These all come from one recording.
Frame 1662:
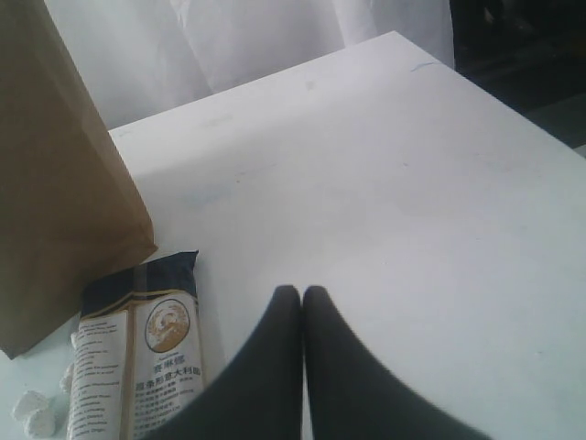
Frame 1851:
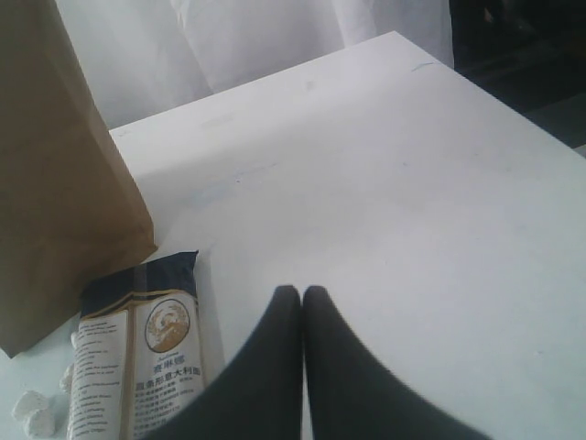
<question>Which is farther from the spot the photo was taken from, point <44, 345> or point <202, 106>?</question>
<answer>point <202, 106></answer>
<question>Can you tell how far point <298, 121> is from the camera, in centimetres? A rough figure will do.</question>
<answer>55</answer>
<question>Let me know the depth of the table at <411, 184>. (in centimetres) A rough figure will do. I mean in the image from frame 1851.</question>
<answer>40</answer>
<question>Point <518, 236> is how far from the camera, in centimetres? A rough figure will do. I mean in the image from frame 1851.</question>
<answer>33</answer>
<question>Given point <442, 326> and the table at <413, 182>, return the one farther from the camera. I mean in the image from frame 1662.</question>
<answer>table at <413, 182></answer>
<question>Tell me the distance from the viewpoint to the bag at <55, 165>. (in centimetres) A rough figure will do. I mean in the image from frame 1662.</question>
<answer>33</answer>
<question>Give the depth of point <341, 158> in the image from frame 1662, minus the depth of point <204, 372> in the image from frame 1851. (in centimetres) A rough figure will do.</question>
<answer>16</answer>
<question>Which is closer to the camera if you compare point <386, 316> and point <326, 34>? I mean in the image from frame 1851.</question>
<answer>point <386, 316></answer>
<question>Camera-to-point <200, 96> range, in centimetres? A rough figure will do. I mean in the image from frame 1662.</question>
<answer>75</answer>
